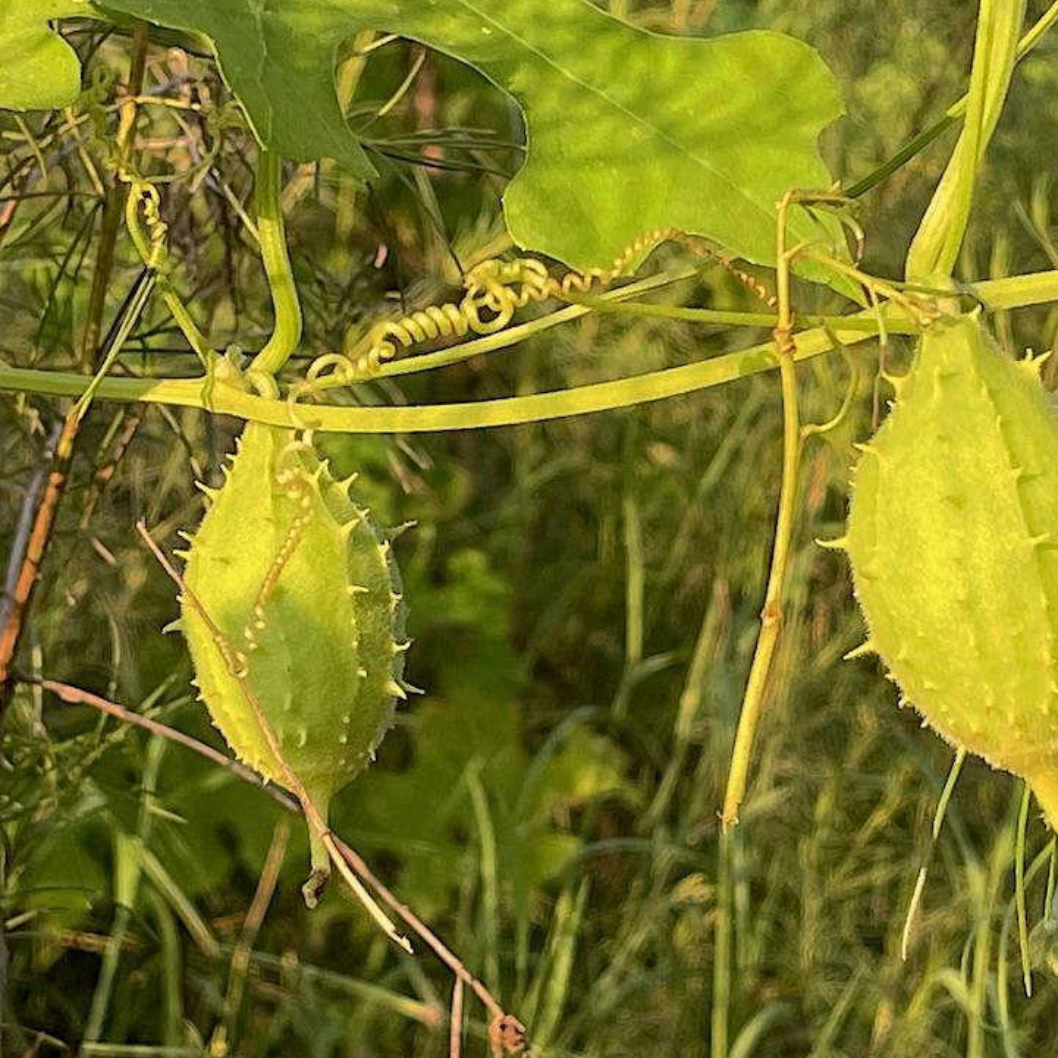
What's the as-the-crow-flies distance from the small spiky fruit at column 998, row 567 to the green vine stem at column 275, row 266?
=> 3.8in
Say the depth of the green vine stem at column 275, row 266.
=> Roughly 15.7in.
